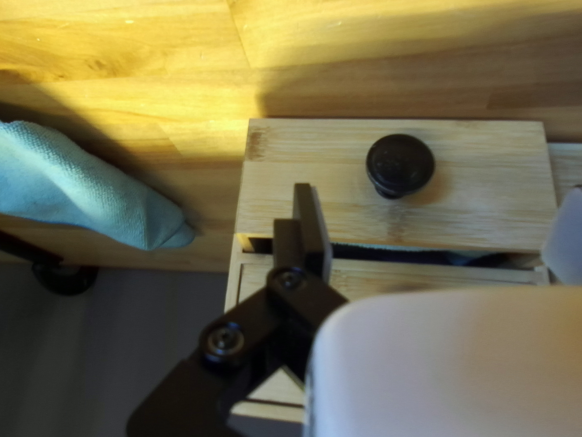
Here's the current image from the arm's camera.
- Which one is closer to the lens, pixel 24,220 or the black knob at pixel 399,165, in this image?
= black knob at pixel 399,165
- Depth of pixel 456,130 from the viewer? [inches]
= 8.8
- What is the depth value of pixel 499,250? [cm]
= 20.6
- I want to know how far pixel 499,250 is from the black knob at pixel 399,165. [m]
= 0.062
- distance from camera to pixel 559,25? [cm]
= 18.3
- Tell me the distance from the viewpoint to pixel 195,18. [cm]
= 18.6
